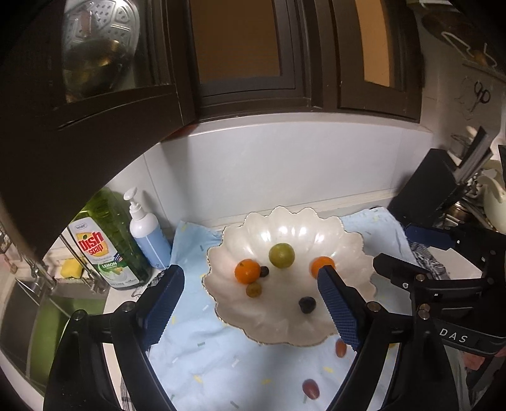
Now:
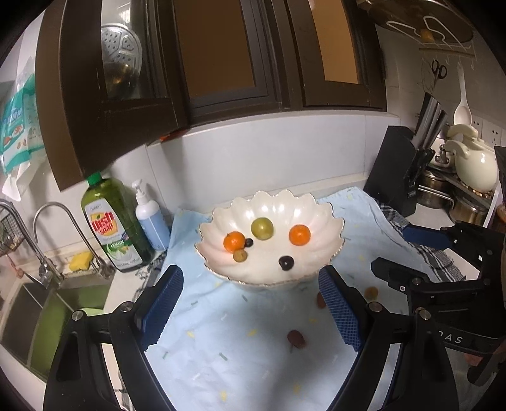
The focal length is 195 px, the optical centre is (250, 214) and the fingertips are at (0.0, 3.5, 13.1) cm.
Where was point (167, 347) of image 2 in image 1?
[172, 389]
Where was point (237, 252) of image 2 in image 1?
[251, 287]
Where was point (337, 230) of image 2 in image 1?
[368, 272]
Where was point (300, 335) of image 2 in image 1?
[315, 384]
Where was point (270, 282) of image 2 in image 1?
[287, 327]
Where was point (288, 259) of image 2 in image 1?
[309, 300]
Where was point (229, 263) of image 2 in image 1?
[241, 298]
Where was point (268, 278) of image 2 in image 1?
[286, 321]
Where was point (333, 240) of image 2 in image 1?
[362, 284]
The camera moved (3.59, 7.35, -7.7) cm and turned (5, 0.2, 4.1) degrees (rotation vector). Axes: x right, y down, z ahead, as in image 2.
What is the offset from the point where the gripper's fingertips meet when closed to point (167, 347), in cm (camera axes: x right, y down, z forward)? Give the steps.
In image 1: (172, 389)
Lens distortion: too large to triangulate
Depth ≈ 23.7 cm
Right of the camera ≈ -13.4 cm
Down from the camera ≈ 21.3 cm
From the fingertips = (right, down, depth) − fingertips = (-13.4, 21.3, 23.7) − (0.0, 3.5, 13.1) = (-13.4, 17.8, 10.6) cm
Between the fingers? no
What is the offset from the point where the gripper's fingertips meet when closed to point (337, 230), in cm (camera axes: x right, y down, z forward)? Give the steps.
In image 1: (368, 272)
Lens distortion: too large to triangulate
Depth ≈ 34.0 cm
Right of the camera ≈ 16.4 cm
Down from the camera ≈ 3.0 cm
From the fingertips = (right, down, depth) − fingertips = (16.4, 3.0, 34.0) − (0.0, 3.5, 13.1) = (16.4, -0.5, 20.9) cm
Between the fingers? no
